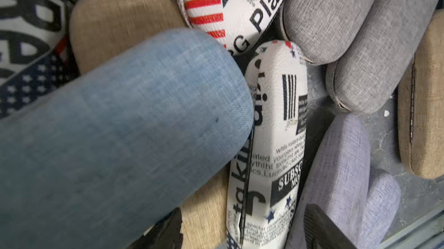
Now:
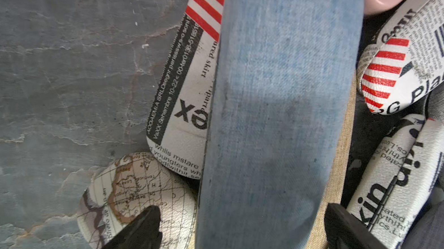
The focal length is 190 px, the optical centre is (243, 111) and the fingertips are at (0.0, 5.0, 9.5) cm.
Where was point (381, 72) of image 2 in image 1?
[200, 9]
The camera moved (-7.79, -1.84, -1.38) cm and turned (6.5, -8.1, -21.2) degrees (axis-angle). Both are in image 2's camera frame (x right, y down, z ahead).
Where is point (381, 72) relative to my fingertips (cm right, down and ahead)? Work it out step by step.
Same point in image 1: (200, 9)
Lens distortion: small
With the camera's turn undone = (200, 9) rotated by (-6.5, 8.1, 21.2) degrees = (262, 32)
Parallax in x = 262 − 381 = -119 px
Pixels from centre = 262 − 243 = 19 px
Depth = (focal length × move right − pixels from centre × move ahead) ÷ parallax = (190 × (-7.79) − 19 × (-1.38)) ÷ (-119) = (-1480.1 − (-26.22)) ÷ (-119) = -1453.88 ÷ (-119) = 12.2 cm
Right of the camera = (x − centre x) × depth ÷ focal length = (381 − 243) × 12.2 ÷ 190 = 8.9 cm
Down from the camera = (y − centre y) × depth ÷ focal length = (72 − 111) × 12.2 ÷ 190 = -2.5 cm
From the fingertips = (right, down, depth) − fingertips = (8.9, -2.5, 12.2) − (0.0, 5.0, 9.5) = (8.9, -7.5, 2.7) cm
Would closing now pinch that exact spot? no
